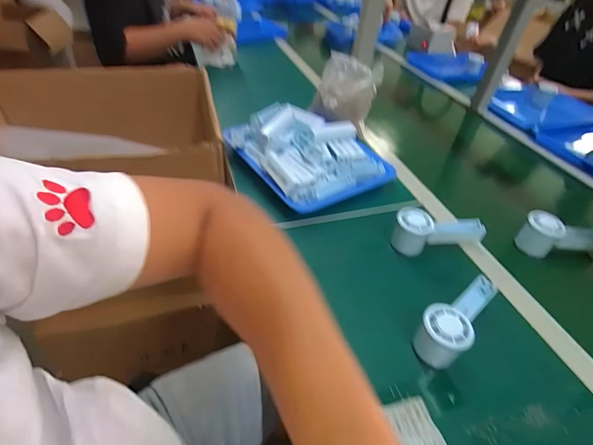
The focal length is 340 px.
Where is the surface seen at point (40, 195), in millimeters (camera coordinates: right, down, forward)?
(-146, -16, 194)

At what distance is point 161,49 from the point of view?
128.8cm

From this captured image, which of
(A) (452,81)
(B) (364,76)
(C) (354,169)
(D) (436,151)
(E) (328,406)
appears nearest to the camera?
(E) (328,406)

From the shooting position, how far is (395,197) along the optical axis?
2.201 ft

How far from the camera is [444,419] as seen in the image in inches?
15.17

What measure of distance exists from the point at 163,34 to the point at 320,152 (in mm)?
857

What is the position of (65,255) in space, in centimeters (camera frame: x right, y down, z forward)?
(-13.5, 1.9, 19.9)

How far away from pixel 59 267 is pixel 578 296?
1.412 m

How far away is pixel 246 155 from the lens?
0.707 metres

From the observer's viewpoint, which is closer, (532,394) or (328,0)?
(532,394)

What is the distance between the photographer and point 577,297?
1.112 meters

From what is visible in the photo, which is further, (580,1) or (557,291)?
(580,1)

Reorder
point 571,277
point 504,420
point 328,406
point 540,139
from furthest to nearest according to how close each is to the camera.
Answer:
1. point 571,277
2. point 540,139
3. point 504,420
4. point 328,406

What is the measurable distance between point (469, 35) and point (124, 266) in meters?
1.885

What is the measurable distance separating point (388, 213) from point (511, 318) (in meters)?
0.259

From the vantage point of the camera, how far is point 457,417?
387mm

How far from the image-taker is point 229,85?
1.317 metres

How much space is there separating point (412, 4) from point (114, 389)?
230.7cm

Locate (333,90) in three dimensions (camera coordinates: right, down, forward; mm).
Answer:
(89, -317, 819)

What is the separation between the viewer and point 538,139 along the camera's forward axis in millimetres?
960

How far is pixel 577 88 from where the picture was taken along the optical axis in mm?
1443

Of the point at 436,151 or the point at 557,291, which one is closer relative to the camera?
the point at 557,291

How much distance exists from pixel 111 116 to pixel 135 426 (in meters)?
0.723
